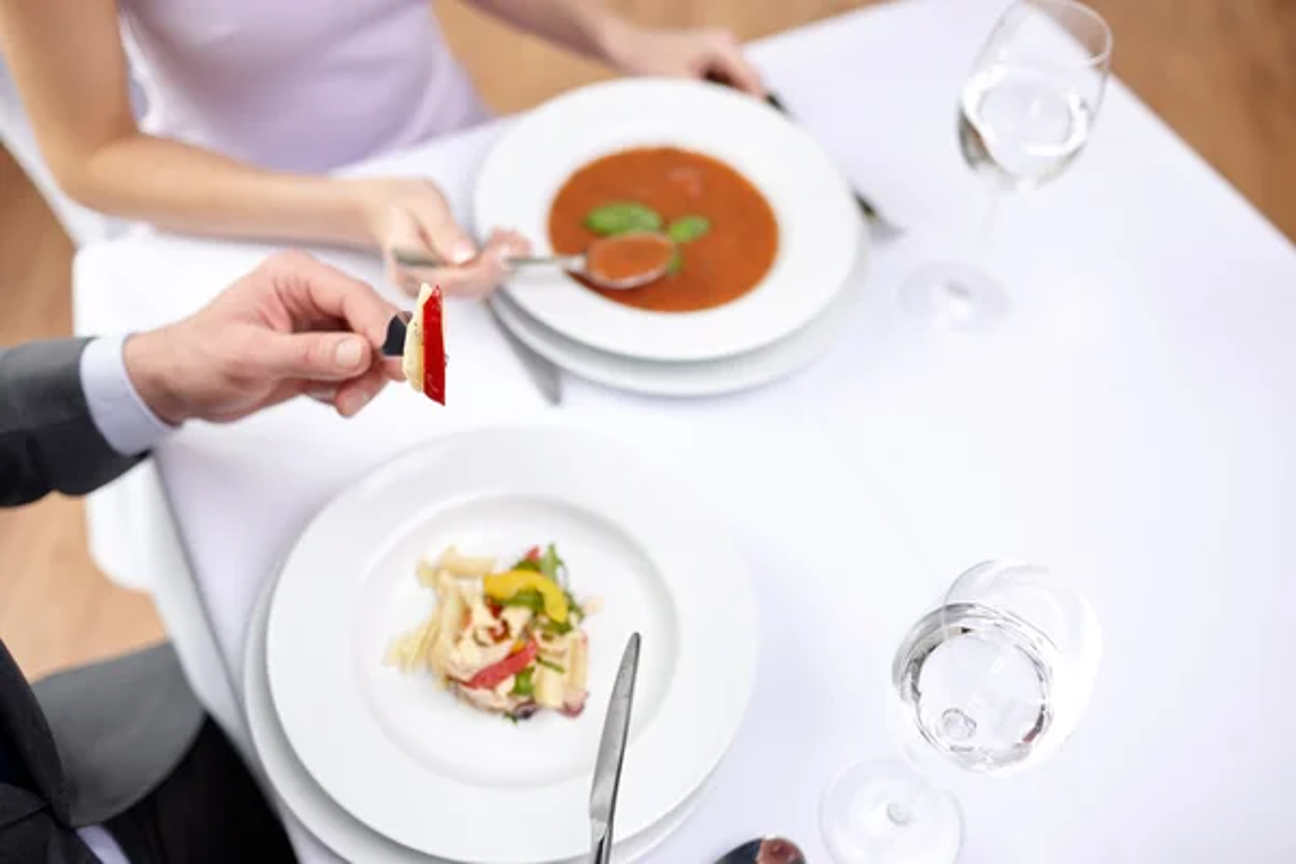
Going straight from the large white plate at (690, 128) to the white shirt cuff at (117, 400) covers 0.447 metres.
From the viewpoint of this photo, the cooked pasta at (502, 633) is 1.114 metres away.
Relative to the camera, the silver spoon at (573, 260) sits at a depth of 1.243 metres.
The camera sees the white shirt cuff at (117, 400) at a depth of 1.171 metres.
The camera's distance to the large white plate at (690, 128) comes out to 1.364 metres.
